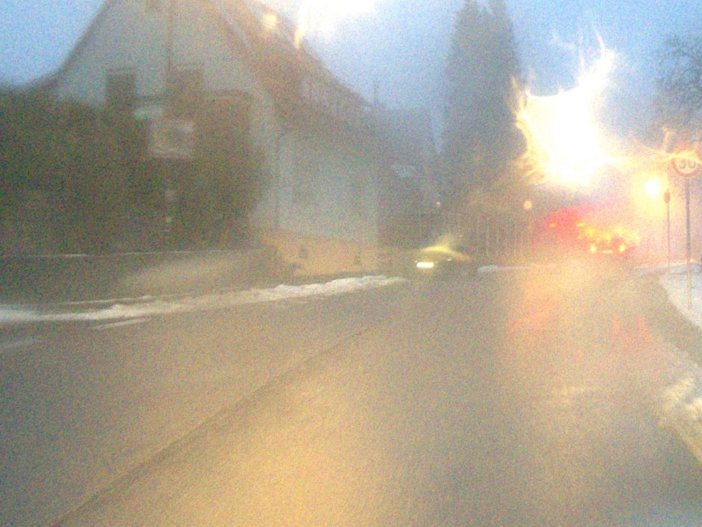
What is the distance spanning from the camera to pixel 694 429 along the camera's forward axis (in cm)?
787

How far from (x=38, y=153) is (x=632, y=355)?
10.9m

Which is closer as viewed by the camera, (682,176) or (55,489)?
(55,489)

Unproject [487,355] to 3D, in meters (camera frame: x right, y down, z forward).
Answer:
(1.66, 1.07, 12.81)

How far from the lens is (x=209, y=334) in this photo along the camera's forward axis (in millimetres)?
15587

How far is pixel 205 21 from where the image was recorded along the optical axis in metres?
32.9

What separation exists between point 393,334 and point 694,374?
6054mm

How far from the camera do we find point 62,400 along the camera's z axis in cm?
980

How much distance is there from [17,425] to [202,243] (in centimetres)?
1643

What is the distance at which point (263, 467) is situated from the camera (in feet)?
23.2

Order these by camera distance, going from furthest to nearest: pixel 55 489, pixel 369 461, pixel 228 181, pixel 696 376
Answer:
pixel 228 181 → pixel 696 376 → pixel 369 461 → pixel 55 489

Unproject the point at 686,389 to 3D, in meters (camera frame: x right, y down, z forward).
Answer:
(2.99, 1.08, 9.21)

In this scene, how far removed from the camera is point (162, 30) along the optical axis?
3342cm

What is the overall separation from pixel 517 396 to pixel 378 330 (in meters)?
6.22

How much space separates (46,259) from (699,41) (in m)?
18.8

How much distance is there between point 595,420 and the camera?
8561 mm

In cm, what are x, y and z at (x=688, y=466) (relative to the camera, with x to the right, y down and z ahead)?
(225, 130, 689)

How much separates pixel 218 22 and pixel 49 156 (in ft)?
48.9

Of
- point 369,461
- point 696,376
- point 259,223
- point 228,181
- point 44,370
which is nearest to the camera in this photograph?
point 369,461

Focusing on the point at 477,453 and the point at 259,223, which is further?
the point at 259,223

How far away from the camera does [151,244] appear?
24.5 meters

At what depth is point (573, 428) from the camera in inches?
330

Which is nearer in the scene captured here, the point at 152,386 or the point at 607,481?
the point at 607,481
